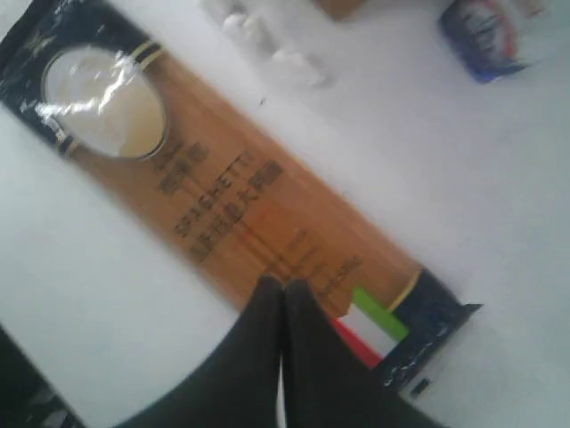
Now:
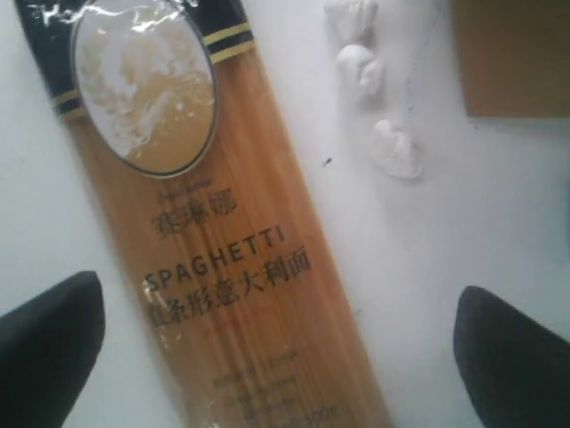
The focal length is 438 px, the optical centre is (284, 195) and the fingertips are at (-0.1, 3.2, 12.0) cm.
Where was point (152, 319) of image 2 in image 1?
[197, 258]
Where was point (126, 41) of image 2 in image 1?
[81, 83]
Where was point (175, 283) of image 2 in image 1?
[195, 222]
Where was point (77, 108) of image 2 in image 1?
[73, 141]
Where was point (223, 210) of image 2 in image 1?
[202, 158]
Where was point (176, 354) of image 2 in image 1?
[223, 273]
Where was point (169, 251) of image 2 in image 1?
[179, 203]
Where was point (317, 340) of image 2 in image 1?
[316, 216]
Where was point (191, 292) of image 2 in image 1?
[209, 224]
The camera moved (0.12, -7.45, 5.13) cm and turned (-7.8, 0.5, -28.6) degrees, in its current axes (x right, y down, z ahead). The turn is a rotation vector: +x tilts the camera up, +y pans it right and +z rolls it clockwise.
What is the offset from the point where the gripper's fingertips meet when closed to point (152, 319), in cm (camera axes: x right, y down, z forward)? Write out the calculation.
Match in image 1: (197, 258)
Lens distortion: small
Without the rotation = (197, 258) rotated by (7.8, -0.5, 28.6) degrees = (189, 150)
Disparity in y = 150 - 319 = -169 px
Pixels from centre = 150 - 195 = -45 px
Depth = (focal length * move down - pixels from centre * move ahead) / disparity = (438 * (-7.45) - (-45) * 5.13) / (-169) = (-3263.1 - (-230.85)) / (-169) = -3032.25 / (-169) = 17.9 cm
Right of the camera = (x - centre x) * depth / focal length = (152 - 284) * 17.9 / 438 = -5.4 cm
Down from the camera = (y - centre y) * depth / focal length = (319 - 195) * 17.9 / 438 = 5.1 cm
Offset = (right, down, depth) - fingertips = (-5.4, 5.1, 17.9) - (-0.1, 3.2, 12.0) = (-5.3, 1.9, 5.9) cm
Between the fingers? no
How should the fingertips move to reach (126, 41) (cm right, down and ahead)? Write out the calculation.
Match in image 1: (81, 83)
Lens distortion: small
Without the rotation = (81, 83) rotated by (7.8, -0.5, 28.6) degrees = (163, -73)
Disparity in y = -73 - 41 = -114 px
Pixels from centre = -73 - 195 = -268 px
Depth = (focal length * move down - pixels from centre * move ahead) / disparity = (438 * (-7.45) - (-268) * 5.13) / (-114) = (-3263.1 - (-1374.84)) / (-114) = -1888.26 / (-114) = 16.6 cm
Right of the camera = (x - centre x) * depth / focal length = (126 - 284) * 16.6 / 438 = -6.0 cm
Down from the camera = (y - centre y) * depth / focal length = (41 - 195) * 16.6 / 438 = -5.8 cm
Offset = (right, down, depth) - fingertips = (-6.0, -5.8, 16.6) - (-0.1, 3.2, 12.0) = (-5.9, -9.0, 4.6) cm
Between the fingers? no
